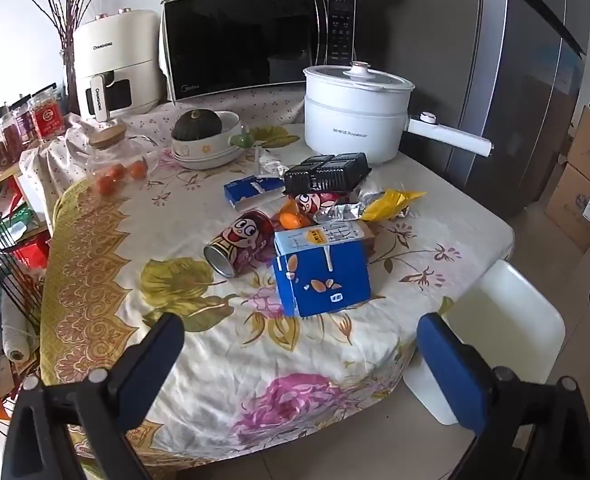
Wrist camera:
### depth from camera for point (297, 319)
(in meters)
0.301m

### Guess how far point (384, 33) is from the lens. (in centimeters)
64.3cm

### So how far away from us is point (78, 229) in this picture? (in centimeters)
40.0cm

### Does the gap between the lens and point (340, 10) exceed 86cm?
no

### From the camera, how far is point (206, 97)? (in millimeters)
586mm

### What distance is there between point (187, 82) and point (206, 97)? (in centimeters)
8.5cm

